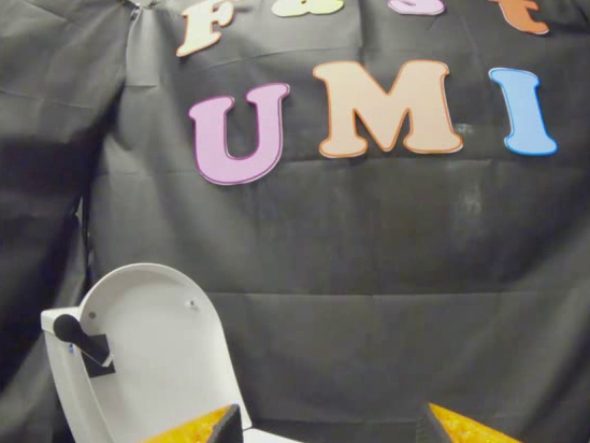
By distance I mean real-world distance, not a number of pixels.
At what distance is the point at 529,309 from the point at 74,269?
120.8 cm

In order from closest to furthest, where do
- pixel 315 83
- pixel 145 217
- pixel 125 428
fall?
pixel 125 428 → pixel 315 83 → pixel 145 217

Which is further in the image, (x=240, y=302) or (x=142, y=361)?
(x=240, y=302)

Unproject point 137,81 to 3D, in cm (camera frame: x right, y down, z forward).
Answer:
(-52.7, -54.8, 99.5)

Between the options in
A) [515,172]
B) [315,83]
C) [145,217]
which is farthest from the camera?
[145,217]

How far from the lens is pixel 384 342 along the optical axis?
28.66 inches

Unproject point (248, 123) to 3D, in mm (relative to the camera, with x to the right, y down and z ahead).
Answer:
(-124, -295, 883)

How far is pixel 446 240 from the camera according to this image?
0.73 meters

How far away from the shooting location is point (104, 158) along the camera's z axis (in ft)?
3.16

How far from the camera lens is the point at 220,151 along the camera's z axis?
903 mm

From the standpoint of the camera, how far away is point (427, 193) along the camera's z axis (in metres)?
0.74

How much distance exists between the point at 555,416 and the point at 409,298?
55.1 cm

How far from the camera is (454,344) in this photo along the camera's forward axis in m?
0.69

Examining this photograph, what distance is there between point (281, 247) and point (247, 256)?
0.289 feet

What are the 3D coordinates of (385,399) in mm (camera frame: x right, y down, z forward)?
(204, 472, 702)

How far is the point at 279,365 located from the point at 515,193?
2.388 ft

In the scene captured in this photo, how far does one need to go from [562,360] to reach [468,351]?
0.26 m

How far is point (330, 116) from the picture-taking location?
80.4cm

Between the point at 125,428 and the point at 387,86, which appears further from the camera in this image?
the point at 387,86

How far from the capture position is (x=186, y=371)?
1.984 feet

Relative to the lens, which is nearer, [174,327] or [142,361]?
[142,361]

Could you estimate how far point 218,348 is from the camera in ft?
2.23

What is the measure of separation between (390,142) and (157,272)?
0.58 metres
